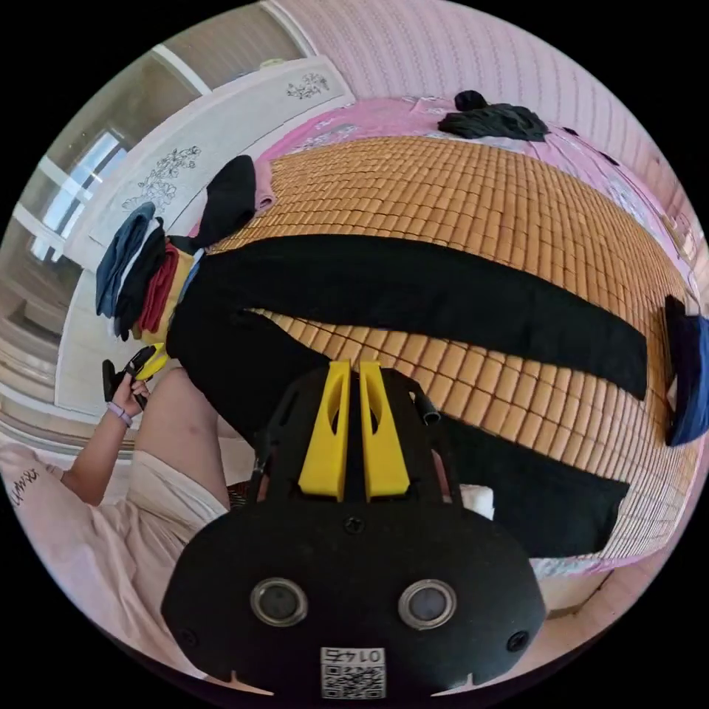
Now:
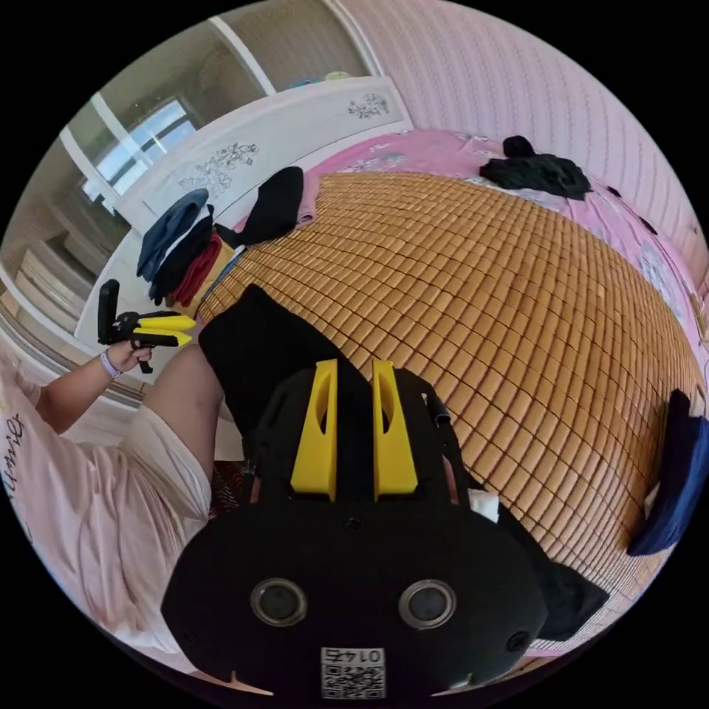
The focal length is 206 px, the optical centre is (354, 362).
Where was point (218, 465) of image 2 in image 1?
[235, 489]
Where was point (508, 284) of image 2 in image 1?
[497, 223]
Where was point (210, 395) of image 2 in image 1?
[202, 416]
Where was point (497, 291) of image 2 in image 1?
[488, 231]
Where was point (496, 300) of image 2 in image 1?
[490, 239]
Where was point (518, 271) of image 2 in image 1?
[502, 210]
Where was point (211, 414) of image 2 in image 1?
[209, 436]
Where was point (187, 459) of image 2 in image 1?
[198, 494]
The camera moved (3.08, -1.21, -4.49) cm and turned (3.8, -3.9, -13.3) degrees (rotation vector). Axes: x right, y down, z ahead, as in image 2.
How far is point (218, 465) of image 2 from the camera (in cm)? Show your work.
Match in image 1: (235, 489)
Lens distortion: too large to triangulate
Estimated depth ≈ 44.2 cm
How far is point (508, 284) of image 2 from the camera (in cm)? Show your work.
Match in image 1: (497, 223)
Lens distortion: too large to triangulate
Estimated depth ≈ 27.3 cm
